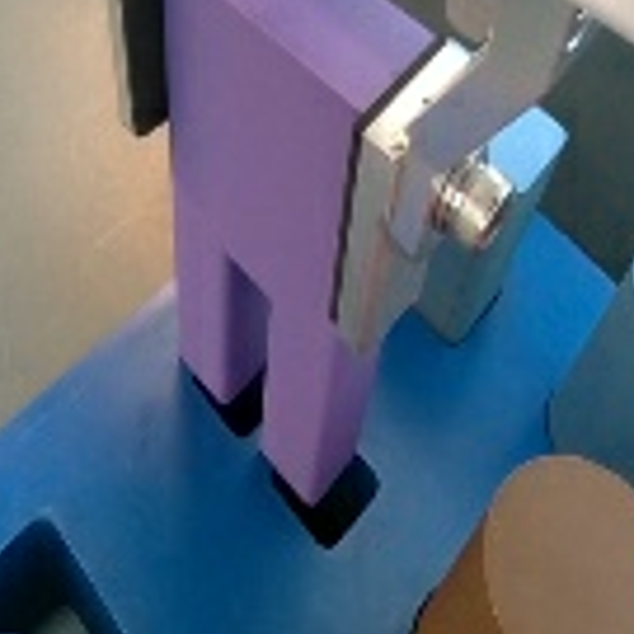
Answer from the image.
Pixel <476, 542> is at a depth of 15.1 cm.
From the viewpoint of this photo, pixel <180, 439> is 20.0 cm away.
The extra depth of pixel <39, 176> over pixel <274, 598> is 11.2 cm.
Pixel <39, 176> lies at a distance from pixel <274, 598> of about 18.2 cm.
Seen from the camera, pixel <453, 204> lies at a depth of 11.6 cm.
